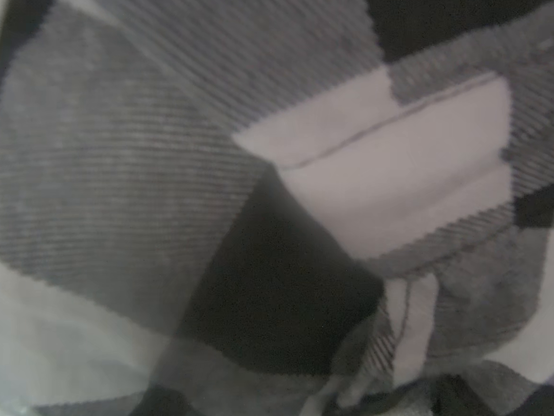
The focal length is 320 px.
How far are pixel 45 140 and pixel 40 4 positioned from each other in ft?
0.07

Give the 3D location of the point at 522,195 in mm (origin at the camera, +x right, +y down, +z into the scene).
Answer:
(54, -3, 70)

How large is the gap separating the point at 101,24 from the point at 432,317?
3.62 inches

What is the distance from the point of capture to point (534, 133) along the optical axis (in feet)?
0.21

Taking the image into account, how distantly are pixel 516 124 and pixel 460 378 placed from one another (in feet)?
0.21

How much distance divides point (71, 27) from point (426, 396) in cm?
11.8

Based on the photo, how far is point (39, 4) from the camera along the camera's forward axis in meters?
0.05

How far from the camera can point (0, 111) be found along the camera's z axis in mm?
59

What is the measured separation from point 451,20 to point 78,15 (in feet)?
0.22

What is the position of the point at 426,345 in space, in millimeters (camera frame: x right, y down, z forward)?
(38, 32, 82)

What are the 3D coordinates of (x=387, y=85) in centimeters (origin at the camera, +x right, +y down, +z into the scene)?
(2.1, -2.2, 6.0)

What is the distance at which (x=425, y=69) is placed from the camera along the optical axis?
6.0 cm

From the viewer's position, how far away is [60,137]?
0.196 ft

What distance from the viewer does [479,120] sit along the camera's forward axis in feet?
0.21

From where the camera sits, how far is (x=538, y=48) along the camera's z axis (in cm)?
6.2

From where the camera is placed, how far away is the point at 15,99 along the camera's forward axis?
59 mm

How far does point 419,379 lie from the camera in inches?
3.43
